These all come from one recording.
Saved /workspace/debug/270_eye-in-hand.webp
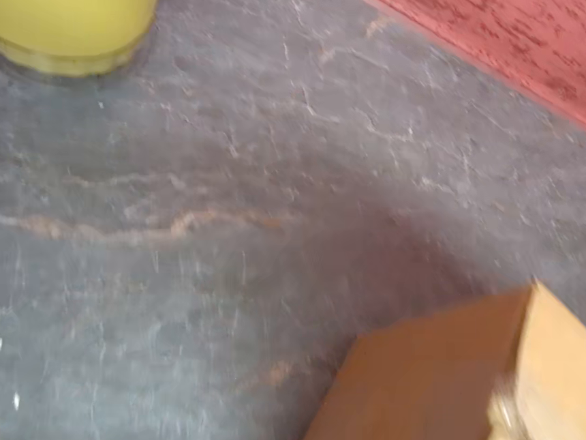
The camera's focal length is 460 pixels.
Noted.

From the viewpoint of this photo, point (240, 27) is 389 mm away.
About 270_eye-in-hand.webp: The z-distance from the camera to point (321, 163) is 376 mm.
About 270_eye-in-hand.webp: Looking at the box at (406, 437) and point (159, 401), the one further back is point (159, 401).
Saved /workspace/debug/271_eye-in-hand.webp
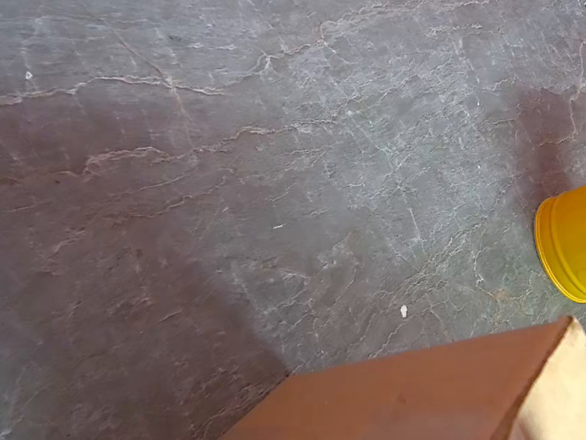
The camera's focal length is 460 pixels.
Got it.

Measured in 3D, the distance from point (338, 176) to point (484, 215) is 136 mm.
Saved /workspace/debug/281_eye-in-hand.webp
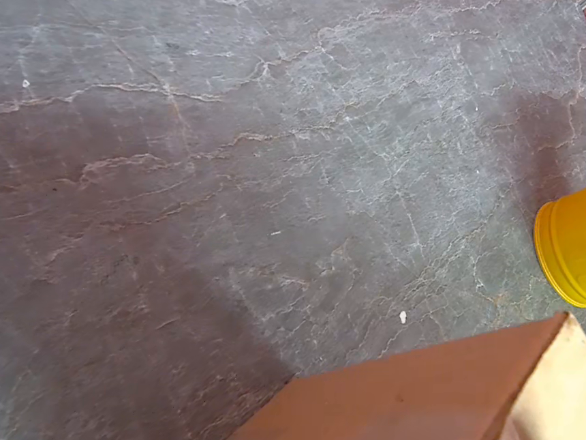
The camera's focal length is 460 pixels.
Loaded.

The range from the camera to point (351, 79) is 339 mm.
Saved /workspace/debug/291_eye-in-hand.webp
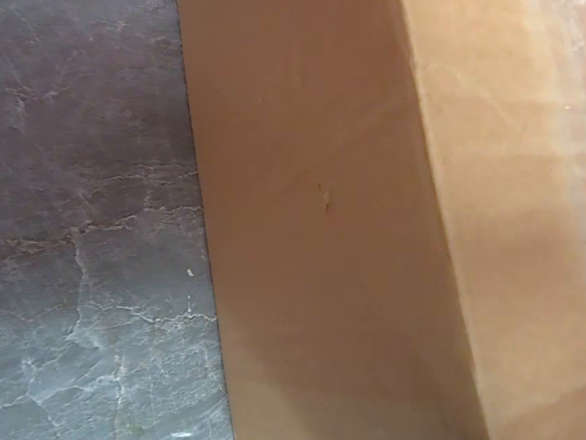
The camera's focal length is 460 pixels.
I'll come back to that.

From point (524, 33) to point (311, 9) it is 58 mm.
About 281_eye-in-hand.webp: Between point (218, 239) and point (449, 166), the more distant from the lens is point (449, 166).
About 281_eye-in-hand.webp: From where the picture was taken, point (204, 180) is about 263 mm away.
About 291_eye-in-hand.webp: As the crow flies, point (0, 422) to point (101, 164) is 106 mm.
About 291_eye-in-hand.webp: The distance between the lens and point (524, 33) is 112 mm.
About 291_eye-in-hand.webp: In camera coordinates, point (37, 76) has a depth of 222 mm.
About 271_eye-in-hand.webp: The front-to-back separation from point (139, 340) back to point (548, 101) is 230 mm.
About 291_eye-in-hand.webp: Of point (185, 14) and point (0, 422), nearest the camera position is point (0, 422).
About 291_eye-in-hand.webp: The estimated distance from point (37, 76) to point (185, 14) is 74 mm.
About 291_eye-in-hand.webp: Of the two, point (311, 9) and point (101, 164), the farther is point (101, 164).
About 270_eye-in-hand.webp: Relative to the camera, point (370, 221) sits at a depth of 375 mm.
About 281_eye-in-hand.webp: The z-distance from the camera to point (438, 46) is 398 mm.
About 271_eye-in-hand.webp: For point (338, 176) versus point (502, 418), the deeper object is point (338, 176).
